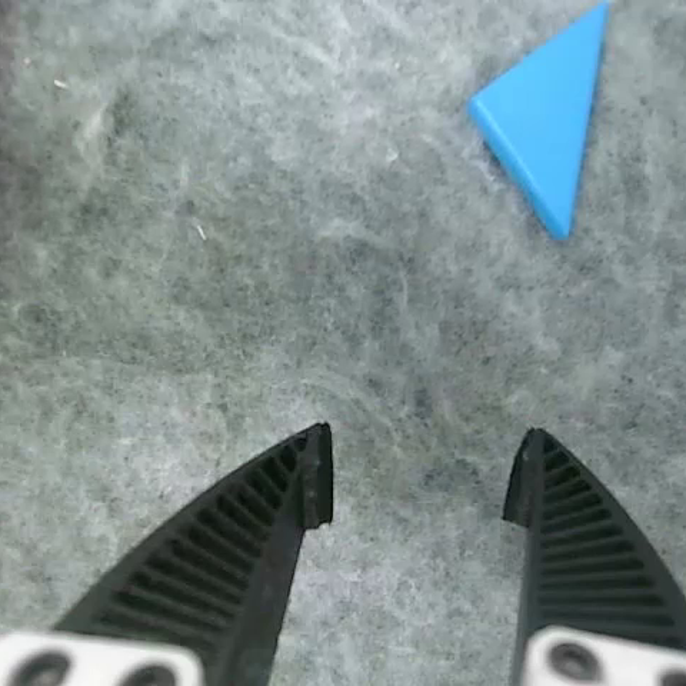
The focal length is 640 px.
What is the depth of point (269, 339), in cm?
13.9
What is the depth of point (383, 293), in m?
0.139
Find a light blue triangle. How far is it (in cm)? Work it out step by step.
Position in the image: (550, 122)
Endpoints: (469, 99), (589, 120)
Apparent size = √((589 − 469)² + (120 − 99)²) = 122 px
Physical size ≈ 2.5 cm
Depth = focal length × physical size / apparent size = 640 × 2.5 / 122 = 13.1 cm
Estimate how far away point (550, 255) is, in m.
0.140
